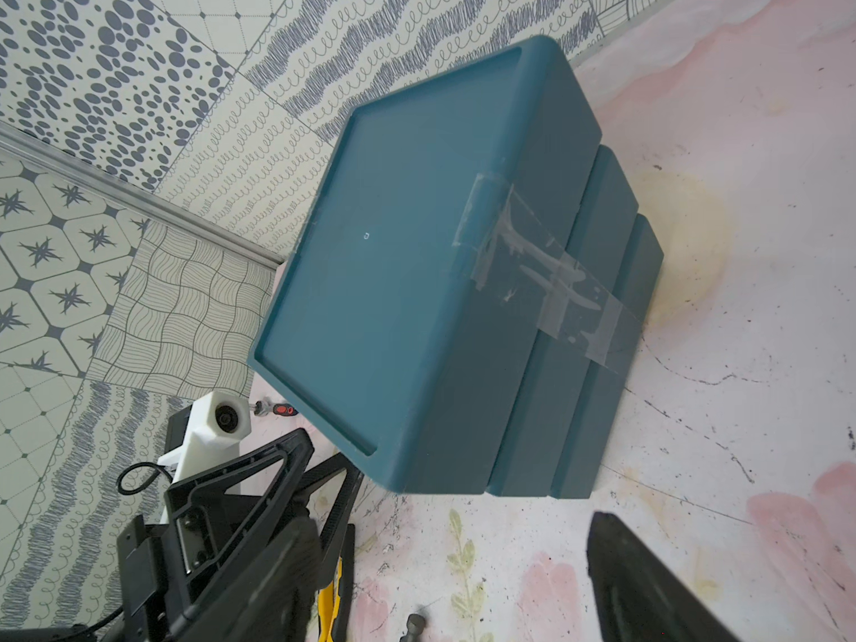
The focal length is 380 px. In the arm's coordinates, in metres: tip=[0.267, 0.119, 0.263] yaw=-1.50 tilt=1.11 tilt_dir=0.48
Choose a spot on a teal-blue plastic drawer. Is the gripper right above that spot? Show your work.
Teal-blue plastic drawer: at (395, 352)
Spot straight below the gripper: (674, 543)
Error right in the picture ≈ -0.053 m
Error up in the picture ≈ 0.072 m
Picture right, in the arm's axes = (cos(yaw), sin(yaw)) = (cos(-1.50), sin(-1.50)) = (0.071, -0.997)
Picture up, in the arm's axes = (-sin(yaw), cos(yaw)) = (0.997, 0.071)
Move = error right × picture right + error up × picture up = -0.053 × (0.071, -0.997) + 0.072 × (0.997, 0.071) = (0.068, 0.058) m
Goal = tip + move = (0.267, 0.119) + (0.068, 0.058) = (0.335, 0.177) m
Distance to move = √(0.068² + 0.058²) = 0.089 m
Lined up (within 0.02 m)? 0.089 ≥ 0.02, so no
